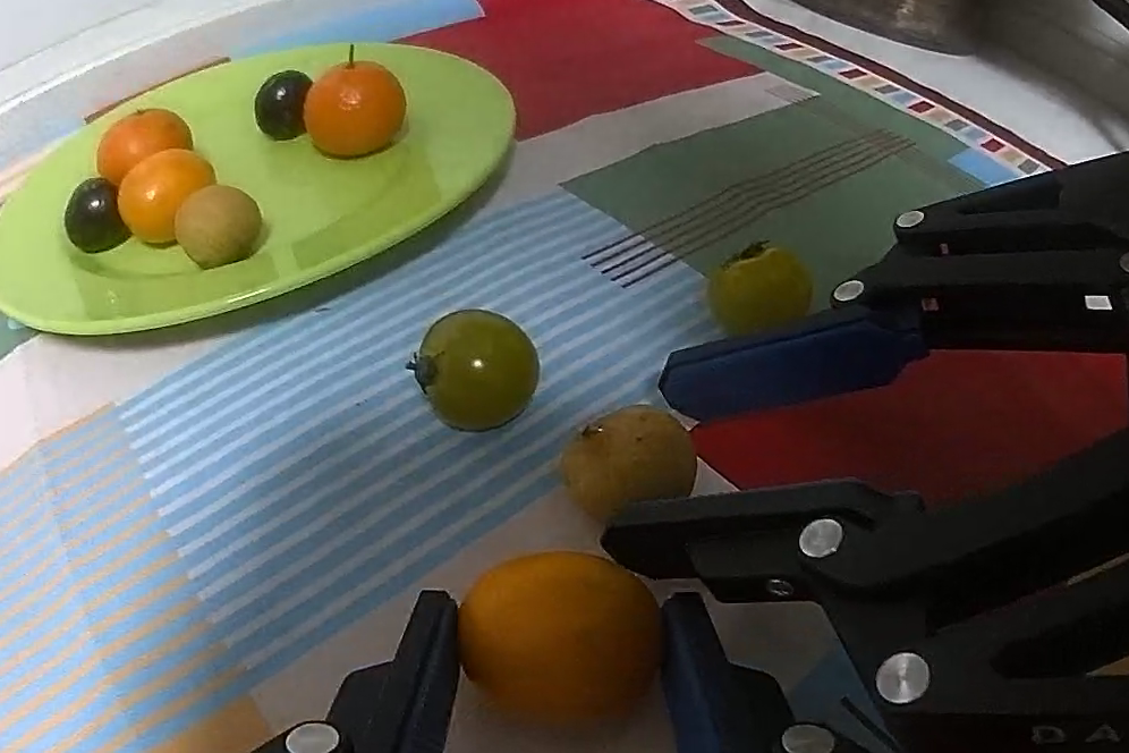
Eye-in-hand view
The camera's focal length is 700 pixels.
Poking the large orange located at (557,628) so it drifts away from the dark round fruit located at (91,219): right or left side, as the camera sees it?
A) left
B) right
A) left
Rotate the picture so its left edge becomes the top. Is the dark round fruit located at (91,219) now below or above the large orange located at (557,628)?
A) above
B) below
A) above
